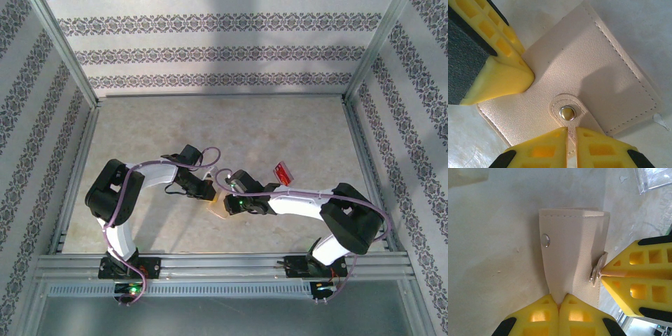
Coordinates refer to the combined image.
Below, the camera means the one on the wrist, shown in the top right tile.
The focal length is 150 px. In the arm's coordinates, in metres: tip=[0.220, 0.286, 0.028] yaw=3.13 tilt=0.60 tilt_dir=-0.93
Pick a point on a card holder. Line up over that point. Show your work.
Card holder: at (601, 60)
Where the gripper would land: (581, 125)
Error right in the image ≈ 0.019 m
Error up in the image ≈ 0.044 m
Image right, in the arm's axes = (cos(yaw), sin(yaw)) = (cos(3.13), sin(3.13)) = (-1.000, 0.012)
Image up, in the arm's axes = (-sin(yaw), cos(yaw)) = (-0.012, -1.000)
Move = error right × image right + error up × image up = 0.019 × (-1.000, 0.012) + 0.044 × (-0.012, -1.000) = (-0.020, -0.044) m
Target = tip + move = (0.220, 0.286) + (-0.020, -0.044) = (0.200, 0.242) m
Distance to move = √((-0.020)² + (-0.044)²) = 0.048 m
Lined up already (within 0.02 m)? 0.048 ≥ 0.02, so no
